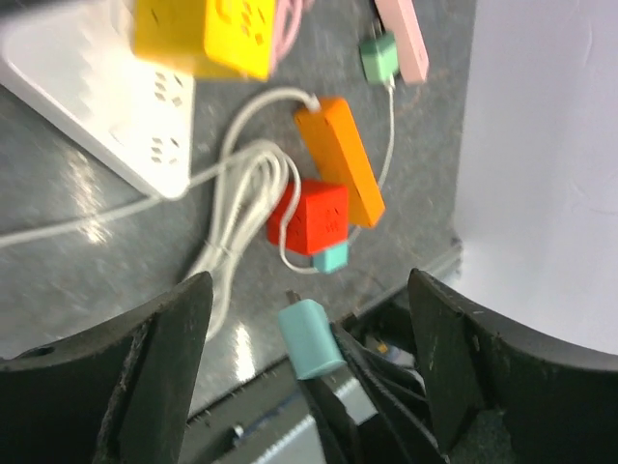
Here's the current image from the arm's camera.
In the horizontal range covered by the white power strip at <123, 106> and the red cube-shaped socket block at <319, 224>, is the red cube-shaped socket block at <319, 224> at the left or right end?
right
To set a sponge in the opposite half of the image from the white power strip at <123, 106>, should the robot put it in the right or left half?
right
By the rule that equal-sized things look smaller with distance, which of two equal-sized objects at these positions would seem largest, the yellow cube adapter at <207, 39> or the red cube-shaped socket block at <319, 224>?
the yellow cube adapter
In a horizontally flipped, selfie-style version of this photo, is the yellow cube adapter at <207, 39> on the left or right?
right
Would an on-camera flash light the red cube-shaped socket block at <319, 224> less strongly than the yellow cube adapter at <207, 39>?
yes
